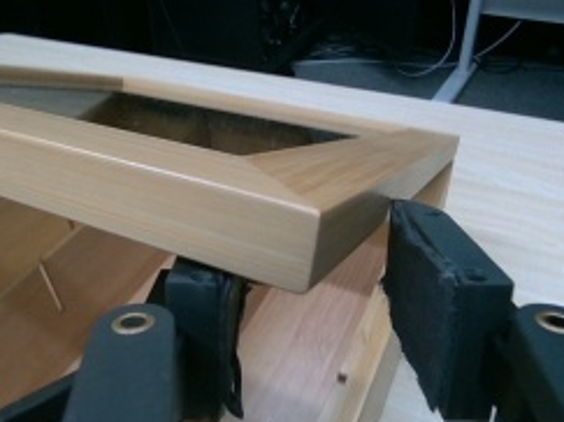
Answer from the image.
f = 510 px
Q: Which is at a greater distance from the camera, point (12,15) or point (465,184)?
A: Point (12,15)
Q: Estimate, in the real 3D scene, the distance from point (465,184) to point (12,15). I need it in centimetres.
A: 169.8 centimetres
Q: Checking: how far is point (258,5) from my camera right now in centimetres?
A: 175.1 centimetres
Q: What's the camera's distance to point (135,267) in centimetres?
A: 29.2 centimetres
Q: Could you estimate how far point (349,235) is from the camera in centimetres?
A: 8.5 centimetres
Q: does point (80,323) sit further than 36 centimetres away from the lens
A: No
